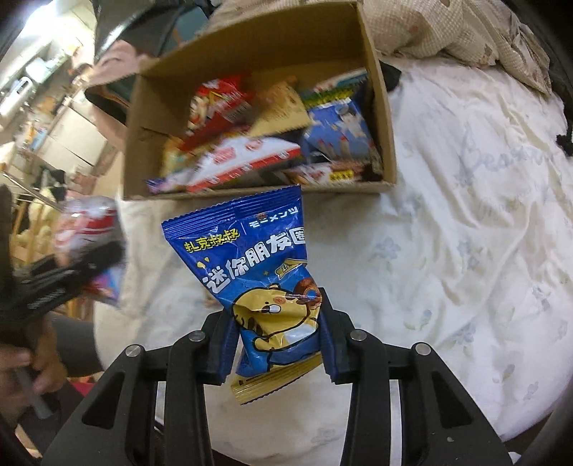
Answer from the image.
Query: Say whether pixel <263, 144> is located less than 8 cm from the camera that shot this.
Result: no
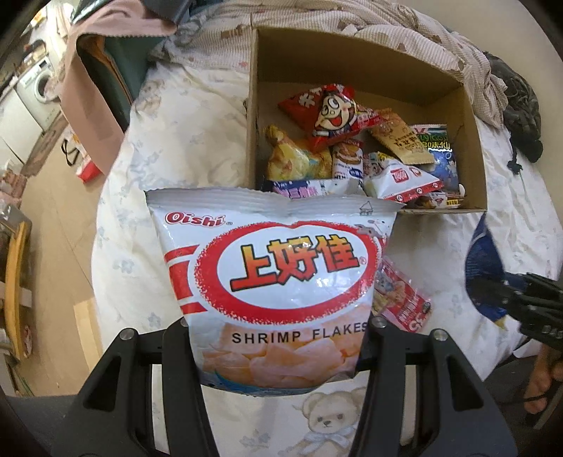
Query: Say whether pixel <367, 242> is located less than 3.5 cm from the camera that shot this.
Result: no
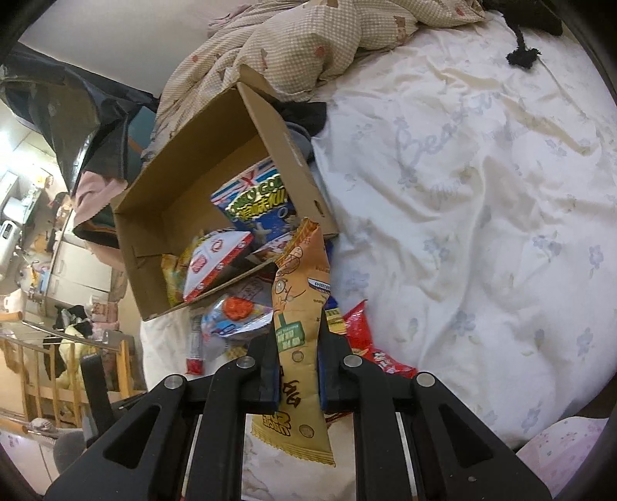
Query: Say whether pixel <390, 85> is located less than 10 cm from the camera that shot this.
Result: no
